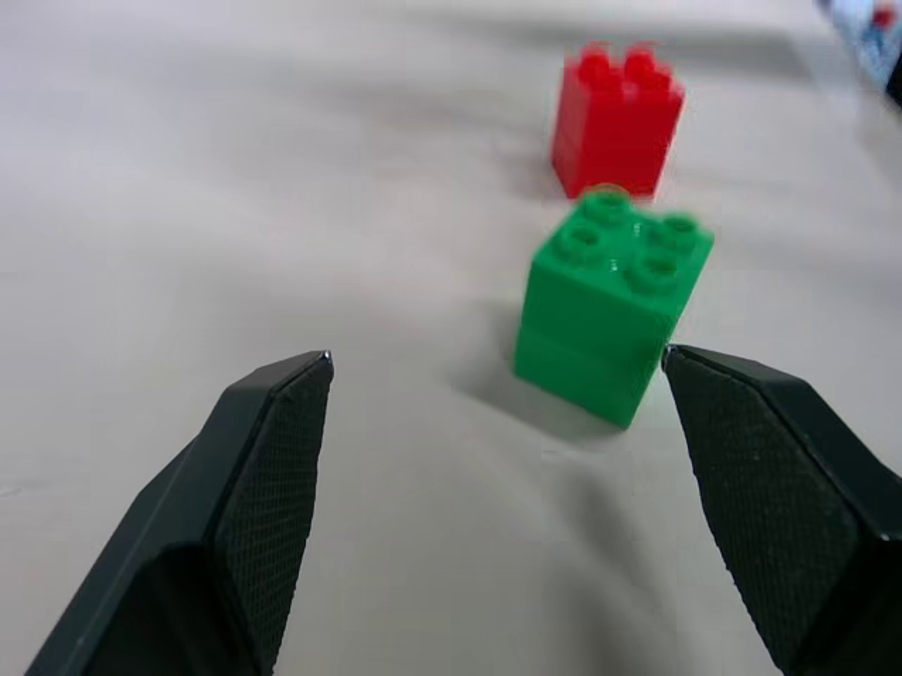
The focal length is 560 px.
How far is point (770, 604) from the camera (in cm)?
6.9
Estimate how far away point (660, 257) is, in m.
0.11
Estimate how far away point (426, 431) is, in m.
0.12
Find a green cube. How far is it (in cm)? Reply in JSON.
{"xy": [612, 278], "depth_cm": 11.0}
